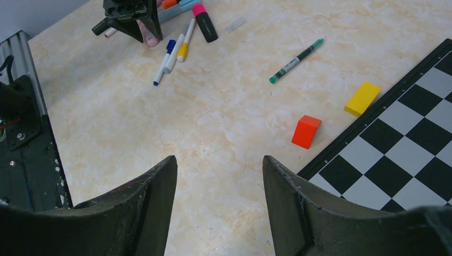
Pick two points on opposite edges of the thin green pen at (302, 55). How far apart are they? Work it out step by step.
Actual size ≈ 12.0 cm
Opposite edges: (270, 82), (324, 38)
Size in the image = sqrt((324 - 270)^2 + (82 - 38)^2) = 70 px
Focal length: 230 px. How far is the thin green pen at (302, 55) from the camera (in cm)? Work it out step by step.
Distance from the camera = focal length * actual size / size in the image = 230 * 12.0 / 70 = 39.4 cm
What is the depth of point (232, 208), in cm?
30.7
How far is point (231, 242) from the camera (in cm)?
28.9
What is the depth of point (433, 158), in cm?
25.7
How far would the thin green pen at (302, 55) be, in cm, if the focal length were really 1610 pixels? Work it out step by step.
Distance from the camera = focal length * actual size / size in the image = 1610 * 12.0 / 70 = 276.0 cm
